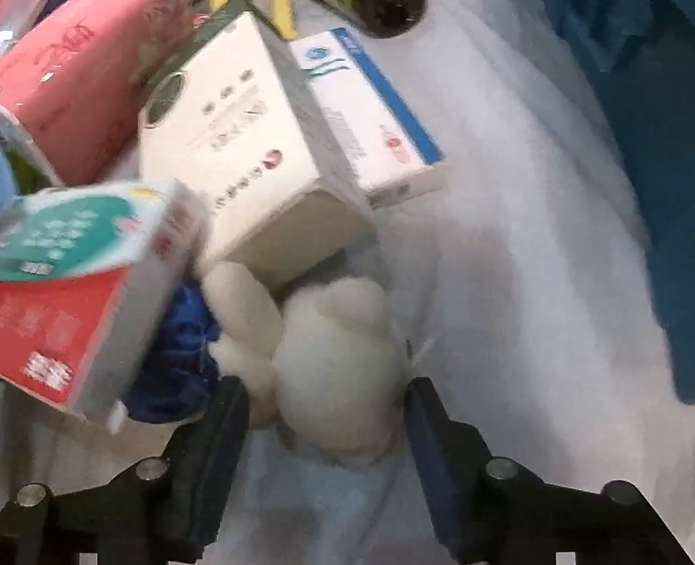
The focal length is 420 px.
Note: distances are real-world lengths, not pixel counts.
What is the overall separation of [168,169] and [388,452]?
0.142 meters

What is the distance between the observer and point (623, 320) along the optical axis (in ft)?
0.514

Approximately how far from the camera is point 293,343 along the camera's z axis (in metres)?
0.127

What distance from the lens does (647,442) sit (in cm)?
13.1

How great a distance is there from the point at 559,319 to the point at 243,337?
0.419ft

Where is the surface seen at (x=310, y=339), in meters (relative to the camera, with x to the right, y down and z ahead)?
(-0.011, 0.017, 0.126)

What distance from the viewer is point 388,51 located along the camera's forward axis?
245 mm

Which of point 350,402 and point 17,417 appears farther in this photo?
point 17,417

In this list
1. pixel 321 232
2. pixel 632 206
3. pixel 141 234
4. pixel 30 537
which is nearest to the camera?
pixel 30 537

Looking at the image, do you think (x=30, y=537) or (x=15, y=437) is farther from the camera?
(x=15, y=437)

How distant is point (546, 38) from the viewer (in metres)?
0.247

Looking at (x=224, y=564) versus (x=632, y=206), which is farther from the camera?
(x=632, y=206)

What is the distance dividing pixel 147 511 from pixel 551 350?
0.154m

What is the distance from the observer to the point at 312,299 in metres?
0.134

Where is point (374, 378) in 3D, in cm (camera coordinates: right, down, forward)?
(0.8, 2.8, 12.2)

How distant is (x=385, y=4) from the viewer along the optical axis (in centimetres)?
23.2

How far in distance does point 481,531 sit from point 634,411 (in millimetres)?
119

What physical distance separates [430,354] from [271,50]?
149 mm

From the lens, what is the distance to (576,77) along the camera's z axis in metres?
0.226

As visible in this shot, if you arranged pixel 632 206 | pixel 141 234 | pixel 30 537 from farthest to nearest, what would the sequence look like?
pixel 632 206
pixel 141 234
pixel 30 537

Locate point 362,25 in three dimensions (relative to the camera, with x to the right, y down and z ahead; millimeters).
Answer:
(11, -171, 244)

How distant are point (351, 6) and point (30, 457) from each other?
324 millimetres

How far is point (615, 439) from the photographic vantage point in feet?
0.446
